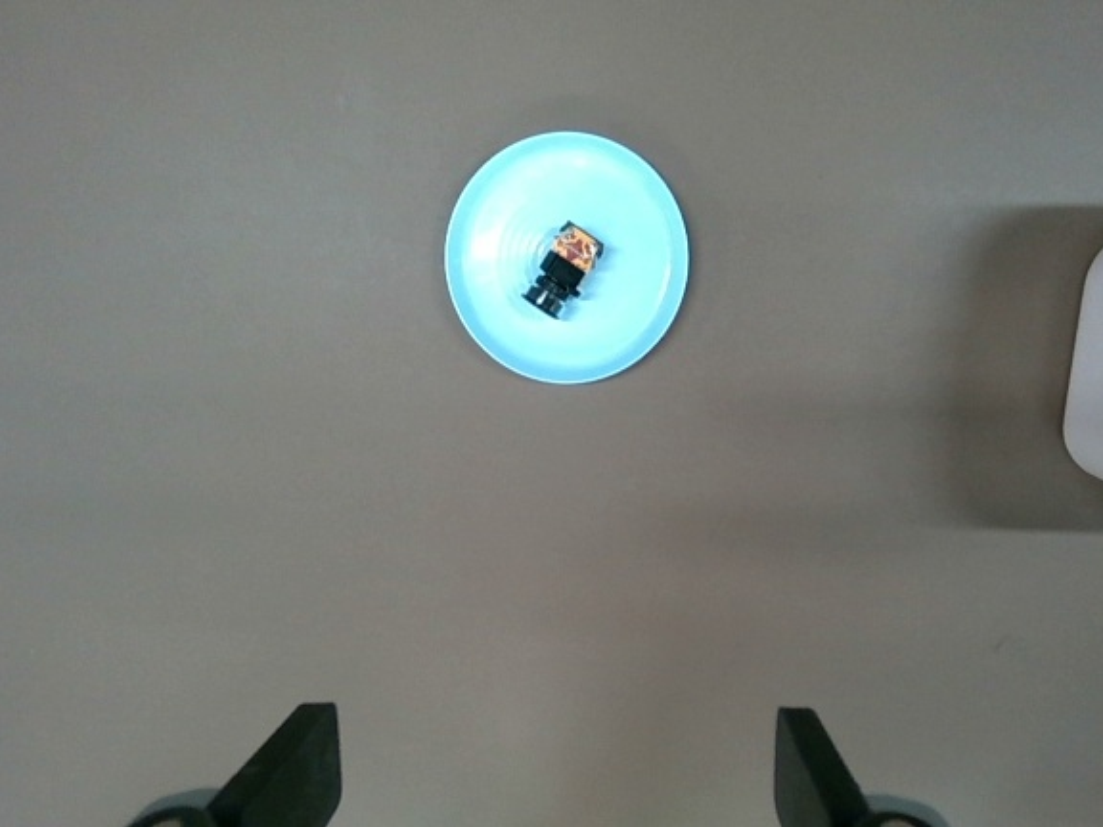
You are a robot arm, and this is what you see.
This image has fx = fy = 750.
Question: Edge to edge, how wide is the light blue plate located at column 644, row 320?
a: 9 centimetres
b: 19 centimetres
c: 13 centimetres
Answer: b

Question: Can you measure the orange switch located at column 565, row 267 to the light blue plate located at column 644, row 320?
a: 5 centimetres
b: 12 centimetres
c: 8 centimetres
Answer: c

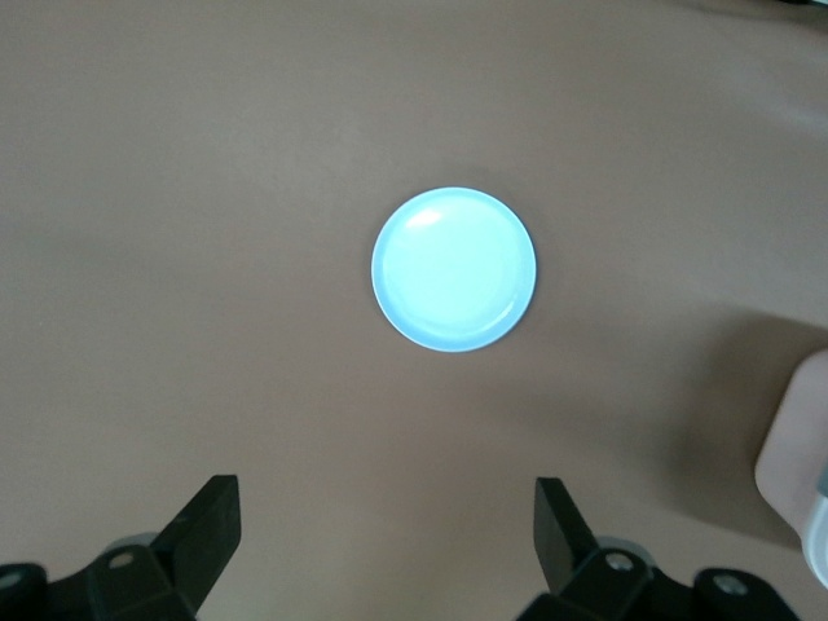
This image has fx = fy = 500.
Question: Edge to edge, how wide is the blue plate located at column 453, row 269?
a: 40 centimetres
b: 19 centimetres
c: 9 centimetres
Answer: b

